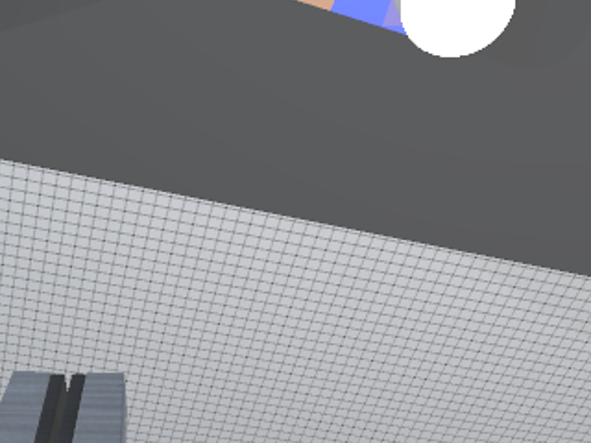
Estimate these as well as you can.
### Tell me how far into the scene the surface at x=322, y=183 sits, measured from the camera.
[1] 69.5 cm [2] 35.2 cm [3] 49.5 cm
[3] 49.5 cm

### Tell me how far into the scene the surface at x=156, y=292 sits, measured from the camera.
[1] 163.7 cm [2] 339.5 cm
[1] 163.7 cm

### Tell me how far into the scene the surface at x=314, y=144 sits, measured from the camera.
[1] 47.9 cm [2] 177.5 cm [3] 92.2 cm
[1] 47.9 cm

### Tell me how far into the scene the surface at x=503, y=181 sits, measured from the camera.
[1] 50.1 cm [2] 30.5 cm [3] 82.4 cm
[1] 50.1 cm

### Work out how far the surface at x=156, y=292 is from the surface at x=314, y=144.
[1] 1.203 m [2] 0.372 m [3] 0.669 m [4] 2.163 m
[1] 1.203 m

